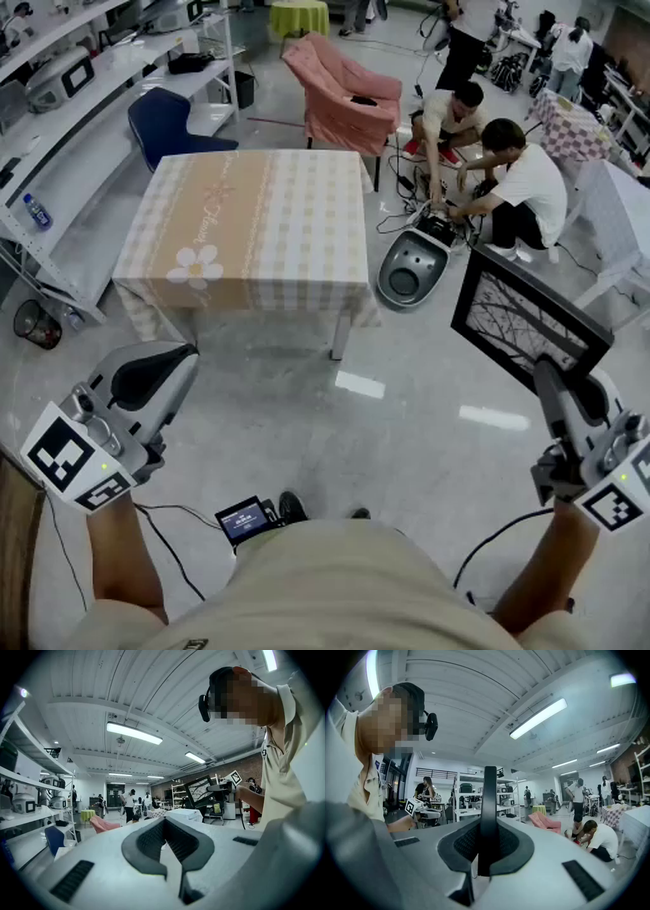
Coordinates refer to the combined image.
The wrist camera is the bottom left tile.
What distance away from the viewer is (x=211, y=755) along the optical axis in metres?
2.897

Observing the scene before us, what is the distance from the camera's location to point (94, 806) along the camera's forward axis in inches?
145.96

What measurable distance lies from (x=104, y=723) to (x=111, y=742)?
0.724m

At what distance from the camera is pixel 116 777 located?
170.65 inches

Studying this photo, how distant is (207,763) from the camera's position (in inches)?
141.25

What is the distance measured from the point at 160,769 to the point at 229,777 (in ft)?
14.696

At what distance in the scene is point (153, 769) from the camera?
4678mm

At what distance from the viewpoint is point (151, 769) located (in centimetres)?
459.7

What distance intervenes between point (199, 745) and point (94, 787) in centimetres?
584.0

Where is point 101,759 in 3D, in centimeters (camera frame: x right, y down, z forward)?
(-266.9, -85.7, 275.7)

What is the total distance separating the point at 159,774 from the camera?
513.2 centimetres

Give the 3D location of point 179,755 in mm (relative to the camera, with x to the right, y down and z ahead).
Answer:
(662, -1002, 3184)

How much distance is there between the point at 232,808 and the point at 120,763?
5.363 meters

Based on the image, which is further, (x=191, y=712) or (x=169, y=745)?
(x=169, y=745)

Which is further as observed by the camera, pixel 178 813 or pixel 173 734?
pixel 178 813

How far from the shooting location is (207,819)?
2.838 metres

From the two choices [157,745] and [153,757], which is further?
[153,757]

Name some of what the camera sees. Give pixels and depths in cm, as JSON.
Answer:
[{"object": "long fluorescent ceiling tubes", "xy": [134, 732], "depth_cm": 132.3}]
